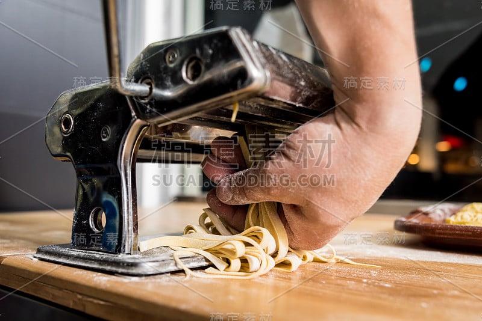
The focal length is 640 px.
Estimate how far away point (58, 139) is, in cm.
52.3
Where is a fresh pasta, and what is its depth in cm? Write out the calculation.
Location: (242, 244)
Opposite edges: (141, 242), (376, 265)
Span in pixels = √((376 − 141)² + (265 − 242)²) = 236 px
Physical span ≈ 18.0 cm
Distance from the camera = focal length × physical span / span in pixels = 640 × 18.0 / 236 = 48.8 cm
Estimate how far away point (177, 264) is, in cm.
45.4
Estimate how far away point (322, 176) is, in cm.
43.5
